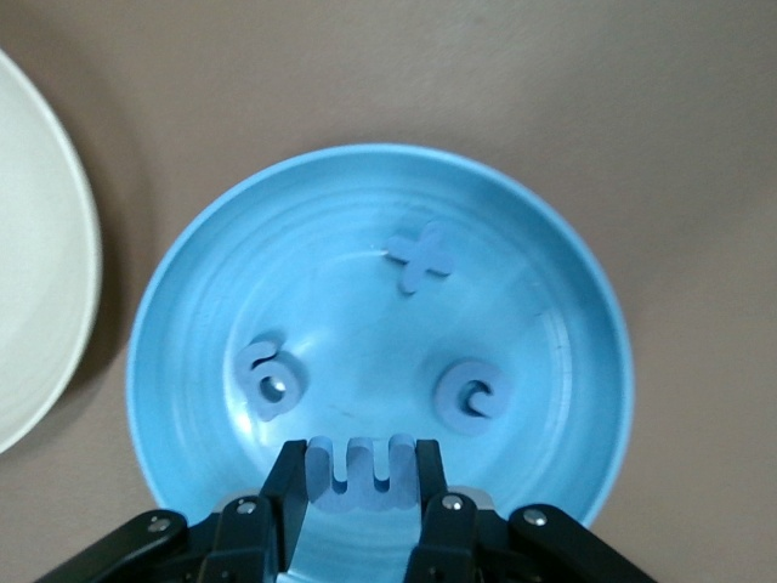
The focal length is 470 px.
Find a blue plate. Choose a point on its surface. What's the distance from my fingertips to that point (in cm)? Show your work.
Where the fingertips would meet: at (360, 464), depth ≈ 16.4 cm
Blue plate: at (284, 264), depth ≈ 20.0 cm
Forward = object depth - fingertip depth = 20.0 - 16.4 = 3.6 cm
Right of the fingertips ≈ -3.4 cm
Down from the fingertips ≈ -7.2 cm
Straight-line distance = √(forward² + right² + down²) = √(3.6² + (-3.4)² + (-7.2)²) = 8.7 cm
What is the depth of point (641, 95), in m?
0.194
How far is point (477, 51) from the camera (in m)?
0.193
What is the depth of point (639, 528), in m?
0.222
